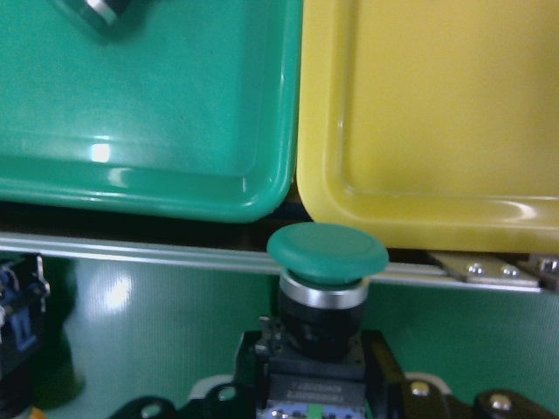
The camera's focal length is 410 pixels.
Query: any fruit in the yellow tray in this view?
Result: No, there's no fruit visible in it.
Query: distance from the yellow tray at 427,114 to the green tray at 148,104 in metres? No need to be exact.
Result: ~0.15 m
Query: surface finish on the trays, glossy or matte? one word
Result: Glossy
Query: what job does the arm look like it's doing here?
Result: possibly moving items between trays
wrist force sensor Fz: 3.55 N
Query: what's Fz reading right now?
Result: The wrist sensor reads Fz at 3.55 N.
